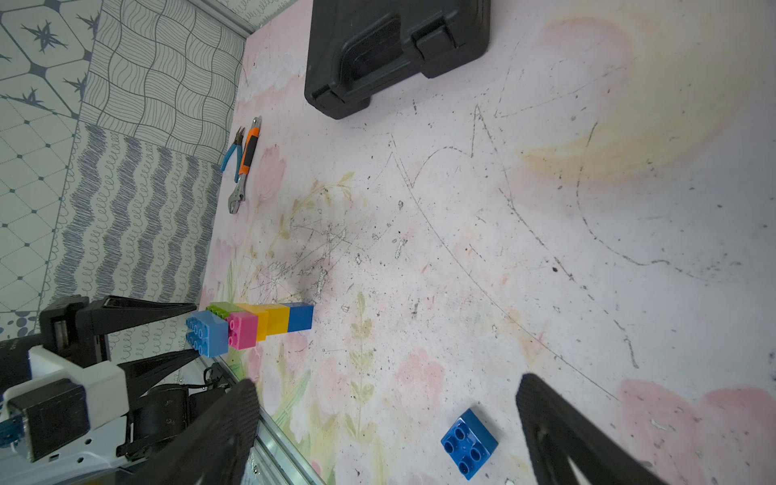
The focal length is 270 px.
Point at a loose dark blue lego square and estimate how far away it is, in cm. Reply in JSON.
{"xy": [468, 443], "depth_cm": 22.2}
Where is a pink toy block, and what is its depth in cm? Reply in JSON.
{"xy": [251, 325], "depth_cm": 30.3}
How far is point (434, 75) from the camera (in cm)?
30.0
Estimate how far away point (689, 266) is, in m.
0.169
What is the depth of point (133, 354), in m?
0.647
